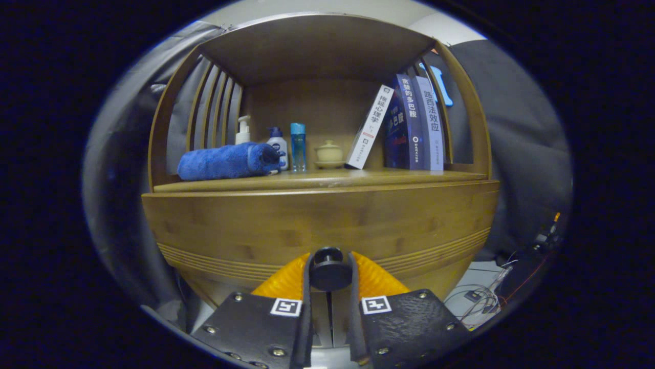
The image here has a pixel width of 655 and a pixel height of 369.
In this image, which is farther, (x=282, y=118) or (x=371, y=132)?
(x=282, y=118)

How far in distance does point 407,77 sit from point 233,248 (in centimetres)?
48.0

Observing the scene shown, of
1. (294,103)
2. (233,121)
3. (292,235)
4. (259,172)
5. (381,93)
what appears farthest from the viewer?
(294,103)

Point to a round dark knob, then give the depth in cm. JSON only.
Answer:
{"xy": [329, 269], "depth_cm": 11.6}

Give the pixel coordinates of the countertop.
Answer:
(327, 179)

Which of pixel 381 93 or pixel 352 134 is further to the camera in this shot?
pixel 352 134

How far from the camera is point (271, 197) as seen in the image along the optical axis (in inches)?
5.52

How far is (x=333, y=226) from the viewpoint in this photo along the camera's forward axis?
0.148 m

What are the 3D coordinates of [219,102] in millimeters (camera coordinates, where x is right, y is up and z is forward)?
(-283, 257, 290)

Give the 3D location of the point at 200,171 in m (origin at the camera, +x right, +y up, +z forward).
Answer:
(-0.199, 0.035, 0.195)

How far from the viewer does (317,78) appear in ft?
1.440

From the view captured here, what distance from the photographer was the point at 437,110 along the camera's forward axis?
0.259m

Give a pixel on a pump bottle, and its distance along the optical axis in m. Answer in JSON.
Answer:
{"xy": [243, 130], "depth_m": 0.382}

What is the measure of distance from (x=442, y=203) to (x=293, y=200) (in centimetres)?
15.5

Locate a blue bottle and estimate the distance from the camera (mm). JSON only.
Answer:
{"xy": [298, 145], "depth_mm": 406}

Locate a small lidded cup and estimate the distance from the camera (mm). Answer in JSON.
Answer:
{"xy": [329, 154], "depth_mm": 393}

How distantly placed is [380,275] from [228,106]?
1.734 feet

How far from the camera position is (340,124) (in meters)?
0.482

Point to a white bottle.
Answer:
(278, 145)

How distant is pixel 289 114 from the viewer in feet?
1.513

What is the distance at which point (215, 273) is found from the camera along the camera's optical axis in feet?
0.474

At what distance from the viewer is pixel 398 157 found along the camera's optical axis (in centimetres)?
36.3

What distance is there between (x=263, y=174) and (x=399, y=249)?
216 millimetres
